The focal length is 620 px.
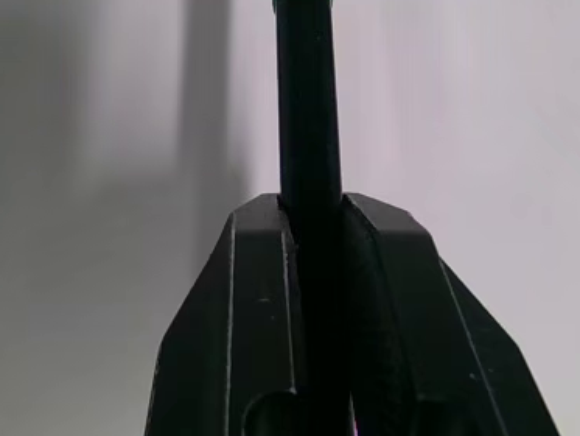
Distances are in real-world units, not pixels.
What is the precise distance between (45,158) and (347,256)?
78 mm

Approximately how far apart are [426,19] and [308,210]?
0.322ft

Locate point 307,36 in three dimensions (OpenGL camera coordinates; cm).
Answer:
(0.3, 2.9, -9.6)

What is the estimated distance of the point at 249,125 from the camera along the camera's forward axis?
0.149m

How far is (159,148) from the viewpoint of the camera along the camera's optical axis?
0.459 ft

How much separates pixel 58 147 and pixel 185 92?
0.033 metres

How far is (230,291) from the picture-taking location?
69 millimetres

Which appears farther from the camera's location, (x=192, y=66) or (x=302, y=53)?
(x=192, y=66)

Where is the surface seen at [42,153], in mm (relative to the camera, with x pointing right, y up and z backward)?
(-55, 14, -130)

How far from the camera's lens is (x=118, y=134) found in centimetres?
13.8

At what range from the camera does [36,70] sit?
134 mm

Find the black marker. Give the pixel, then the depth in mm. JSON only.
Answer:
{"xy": [305, 101], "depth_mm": 95}

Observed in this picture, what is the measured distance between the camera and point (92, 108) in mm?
137

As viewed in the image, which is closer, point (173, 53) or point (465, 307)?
point (465, 307)

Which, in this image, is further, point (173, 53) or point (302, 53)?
point (173, 53)

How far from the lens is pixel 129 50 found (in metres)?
0.143

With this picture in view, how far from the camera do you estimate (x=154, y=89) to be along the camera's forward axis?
14.3cm

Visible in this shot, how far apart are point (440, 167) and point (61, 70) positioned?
95 mm
